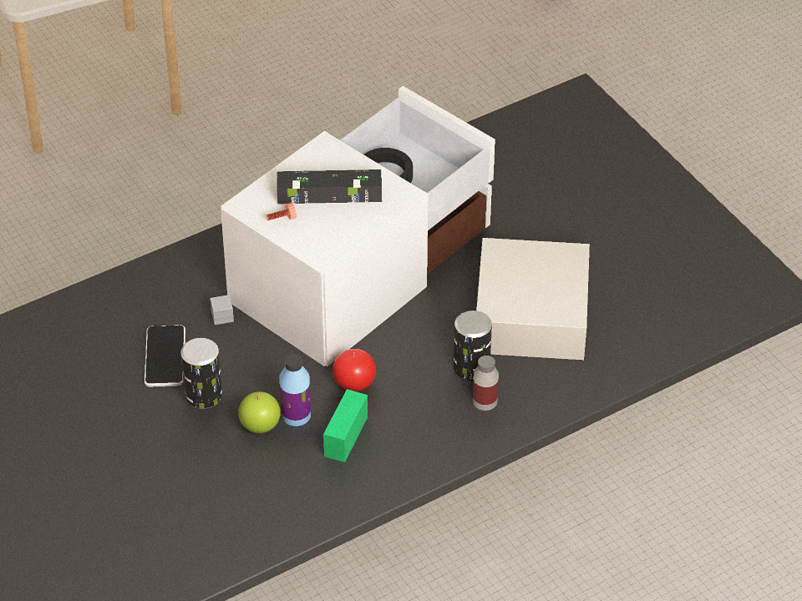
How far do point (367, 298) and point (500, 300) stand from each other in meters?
0.242

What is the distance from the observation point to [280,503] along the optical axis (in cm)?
386.1

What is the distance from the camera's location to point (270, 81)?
6.036 m

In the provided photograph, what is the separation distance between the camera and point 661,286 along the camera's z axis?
422.6cm

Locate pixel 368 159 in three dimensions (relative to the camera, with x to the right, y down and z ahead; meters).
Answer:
(-0.060, -0.257, 4.116)

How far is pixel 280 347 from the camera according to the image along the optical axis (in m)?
4.116

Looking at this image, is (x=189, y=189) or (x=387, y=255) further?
(x=189, y=189)

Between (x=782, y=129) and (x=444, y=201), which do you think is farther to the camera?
(x=782, y=129)

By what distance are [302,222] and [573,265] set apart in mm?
518

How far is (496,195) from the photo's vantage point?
4.399m

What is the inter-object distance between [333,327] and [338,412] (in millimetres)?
180

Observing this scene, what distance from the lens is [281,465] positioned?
154.37 inches

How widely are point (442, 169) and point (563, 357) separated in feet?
1.464

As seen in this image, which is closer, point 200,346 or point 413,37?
point 200,346

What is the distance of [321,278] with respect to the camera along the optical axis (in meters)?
3.921

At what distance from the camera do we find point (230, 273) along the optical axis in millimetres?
4132

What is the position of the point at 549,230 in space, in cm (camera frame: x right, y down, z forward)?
(28.5, -13.4, 433.1)

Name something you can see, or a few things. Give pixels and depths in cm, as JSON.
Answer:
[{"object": "bolt", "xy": [283, 213], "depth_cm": 399.3}, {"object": "bottle", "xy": [295, 391], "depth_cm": 391.9}]
